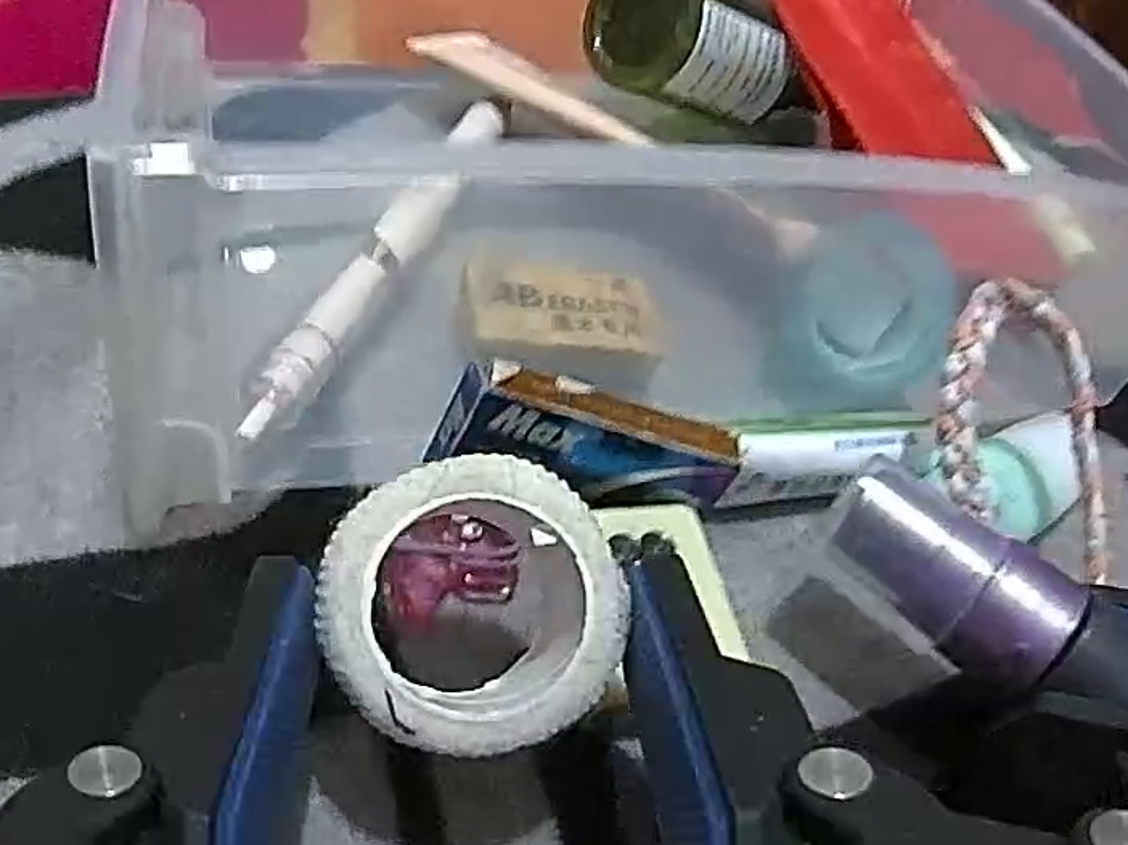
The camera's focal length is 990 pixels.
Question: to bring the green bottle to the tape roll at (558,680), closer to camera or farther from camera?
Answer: Closer

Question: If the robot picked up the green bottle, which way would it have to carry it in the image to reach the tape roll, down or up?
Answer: Down

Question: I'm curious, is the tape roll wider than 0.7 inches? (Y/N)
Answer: Y

